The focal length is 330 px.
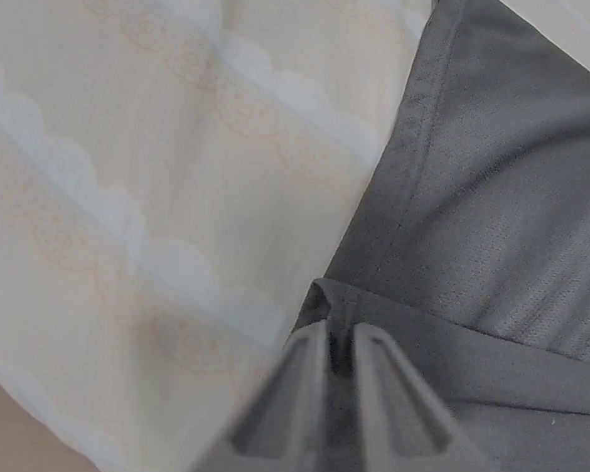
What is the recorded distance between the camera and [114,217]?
0.106 metres

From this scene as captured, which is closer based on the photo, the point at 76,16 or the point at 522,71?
the point at 76,16

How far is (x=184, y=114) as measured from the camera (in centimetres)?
11.2

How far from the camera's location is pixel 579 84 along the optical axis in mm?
150

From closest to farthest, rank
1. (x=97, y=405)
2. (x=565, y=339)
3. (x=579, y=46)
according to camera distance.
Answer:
(x=97, y=405) < (x=565, y=339) < (x=579, y=46)

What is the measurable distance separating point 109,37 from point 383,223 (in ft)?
0.430

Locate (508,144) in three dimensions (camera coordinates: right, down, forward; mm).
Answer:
(102, -40, 132)

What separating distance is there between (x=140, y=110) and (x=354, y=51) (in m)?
0.093

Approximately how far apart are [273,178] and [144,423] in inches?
3.87

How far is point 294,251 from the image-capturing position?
0.117m

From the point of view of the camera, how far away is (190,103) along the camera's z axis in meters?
0.112

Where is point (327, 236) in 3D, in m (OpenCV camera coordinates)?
(0.012, 0.000, 0.120)

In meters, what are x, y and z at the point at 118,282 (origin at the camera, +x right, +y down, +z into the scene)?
(-0.059, 0.017, 0.106)

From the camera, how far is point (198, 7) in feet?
0.374

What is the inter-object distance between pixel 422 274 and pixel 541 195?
0.081 metres

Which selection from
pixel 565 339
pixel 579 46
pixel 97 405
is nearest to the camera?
pixel 97 405

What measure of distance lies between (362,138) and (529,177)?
8.8 cm

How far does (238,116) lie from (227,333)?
0.253ft

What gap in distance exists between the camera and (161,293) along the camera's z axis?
0.108 meters

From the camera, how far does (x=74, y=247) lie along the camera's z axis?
0.103 metres

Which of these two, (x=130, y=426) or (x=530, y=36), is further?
(x=530, y=36)

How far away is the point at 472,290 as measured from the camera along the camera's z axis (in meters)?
0.121
